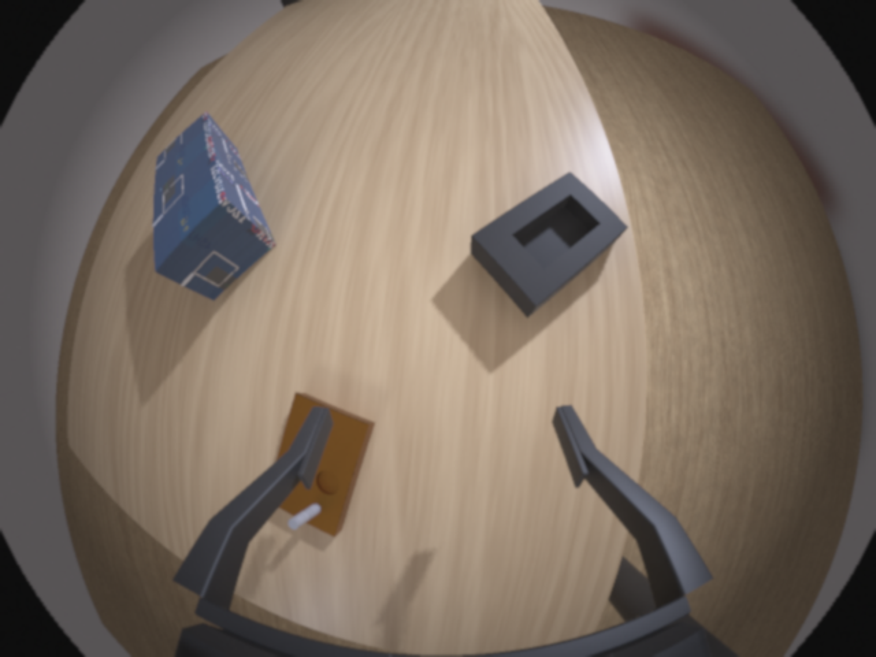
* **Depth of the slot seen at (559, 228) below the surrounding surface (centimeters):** 1.5
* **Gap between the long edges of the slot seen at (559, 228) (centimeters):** 2.8
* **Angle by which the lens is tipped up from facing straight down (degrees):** 14
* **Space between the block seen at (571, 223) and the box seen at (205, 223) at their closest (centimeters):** 15.1
